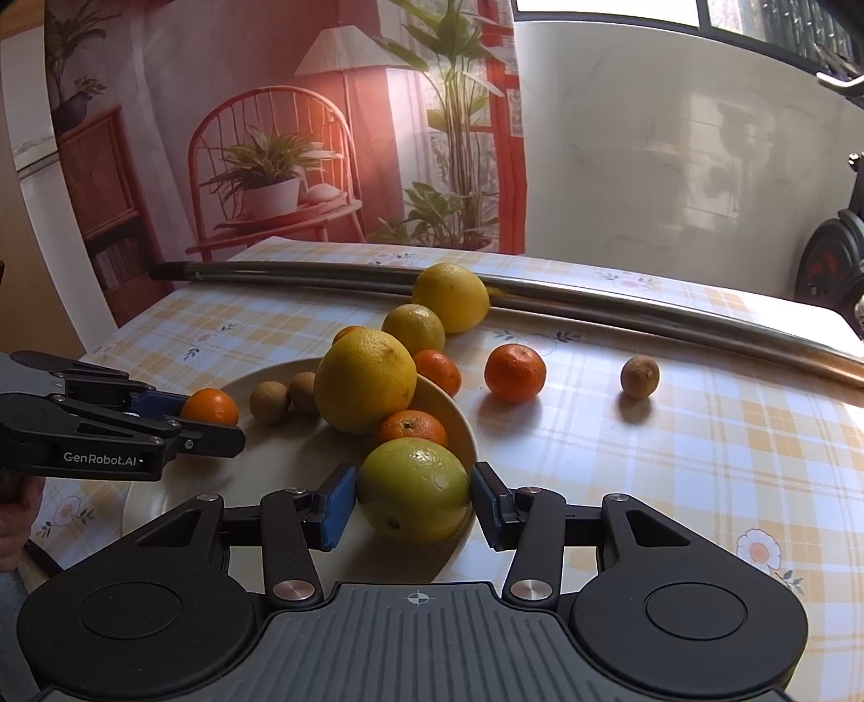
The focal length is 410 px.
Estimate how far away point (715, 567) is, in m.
0.05
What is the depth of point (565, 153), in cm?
110.5
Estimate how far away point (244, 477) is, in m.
0.22
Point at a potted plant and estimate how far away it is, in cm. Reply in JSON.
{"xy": [270, 184], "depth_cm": 85.6}
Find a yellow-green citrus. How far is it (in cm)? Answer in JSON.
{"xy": [414, 489], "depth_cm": 12.7}
